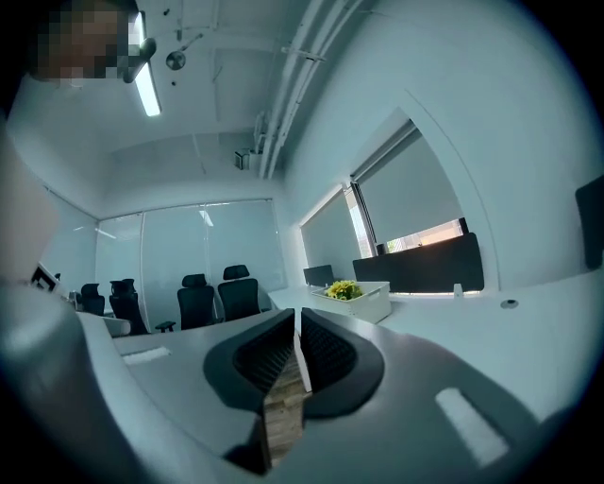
**Which is closer to the camera if you compare pixel column 263, row 255 and pixel column 281, row 196?
1. pixel column 263, row 255 2. pixel column 281, row 196**
1.

**How far is pixel column 341, row 260 from me, looking through this camera?
1. 1.49 m 2. 3.13 m**
1.

**Depth check: which is nearer the camera, pixel column 218, row 282 or pixel column 196, row 292?
1. pixel column 218, row 282 2. pixel column 196, row 292**
2.

**I'm checking: pixel column 247, row 136 further than 5 m from the camera?
1. No 2. Yes**
1.

**Say the depth of pixel column 380, row 129.
1. 1.53 m 2. 0.71 m**
2.

**What is the Euclidean distance between pixel column 247, row 136 and pixel column 218, row 282?
1. 24.69 m 2. 2.73 m 3. 11.85 m 4. 5.69 m**
2.

**Calculate the distance from pixel column 281, row 196 to pixel column 196, row 292.
1. 0.98 m 2. 2.07 m 3. 9.28 m 4. 4.38 m**
2.

**Pixel column 380, row 129 to pixel column 341, row 260, how far?
1. 2.25 m 2. 1.22 m 3. 4.14 m**
2.

